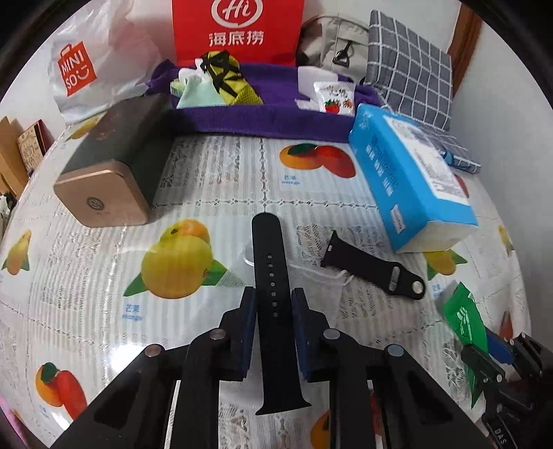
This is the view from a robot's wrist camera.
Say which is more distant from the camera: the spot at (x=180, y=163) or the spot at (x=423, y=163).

the spot at (x=180, y=163)

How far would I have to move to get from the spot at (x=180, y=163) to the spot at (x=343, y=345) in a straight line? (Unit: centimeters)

approximately 20.5 cm

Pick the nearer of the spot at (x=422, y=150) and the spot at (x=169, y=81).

the spot at (x=422, y=150)

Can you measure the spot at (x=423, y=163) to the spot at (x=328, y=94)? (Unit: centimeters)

approximately 16.8 cm

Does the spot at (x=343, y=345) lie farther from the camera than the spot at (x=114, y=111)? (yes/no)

no

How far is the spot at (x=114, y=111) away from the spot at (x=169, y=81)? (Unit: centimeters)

approximately 19.2 cm

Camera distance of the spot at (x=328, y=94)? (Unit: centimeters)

approximately 23.3 cm

